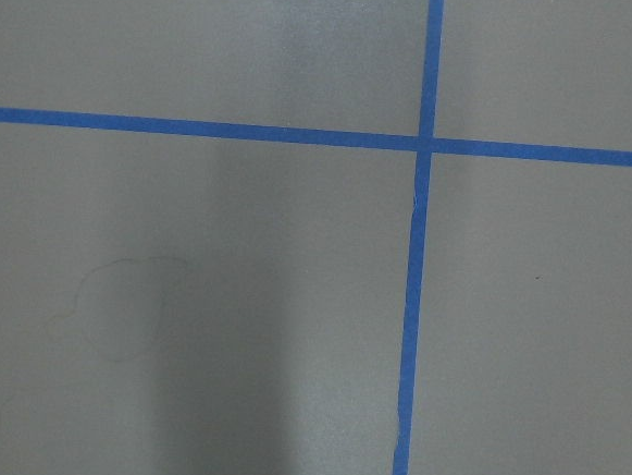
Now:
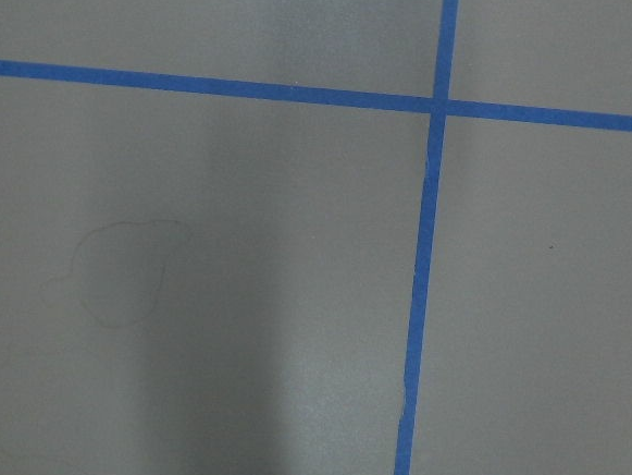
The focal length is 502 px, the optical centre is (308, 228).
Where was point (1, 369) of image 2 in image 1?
[7, 404]
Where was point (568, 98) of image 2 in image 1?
[549, 134]
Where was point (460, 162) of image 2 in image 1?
[447, 197]
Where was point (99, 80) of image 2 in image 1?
[102, 125]
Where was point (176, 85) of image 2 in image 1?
[175, 129]
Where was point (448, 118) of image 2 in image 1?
[434, 155]
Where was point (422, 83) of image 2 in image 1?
[408, 123]
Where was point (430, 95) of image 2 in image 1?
[415, 134]
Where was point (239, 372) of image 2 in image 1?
[237, 403]
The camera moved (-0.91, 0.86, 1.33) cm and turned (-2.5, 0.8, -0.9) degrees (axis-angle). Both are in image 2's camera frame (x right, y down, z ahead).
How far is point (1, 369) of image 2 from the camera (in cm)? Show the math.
In image 1: (7, 404)
Lens distortion: small
Without the rotation = (7, 404) rotated by (2.5, -0.8, 0.9) degrees = (-1, 376)
Shift in y = 376 - 369 = 7 px, too small to triangulate
Estimated depth ≈ 33.4 cm
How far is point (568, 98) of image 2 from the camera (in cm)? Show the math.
In image 1: (549, 134)
Lens distortion: small
Without the rotation = (549, 134) rotated by (2.5, -0.8, 0.9) degrees = (544, 116)
Shift in x = 544 - 568 = -24 px
Pixels from centre = 544 - 308 = 236 px
Depth = (focal length * move right - pixels from centre * move ahead) / shift = (502 * (-0.91) - 236 * 1.33) / (-24) = (-456.82 - 313.88) / (-24) = -770.7 / (-24) = 32.1 cm
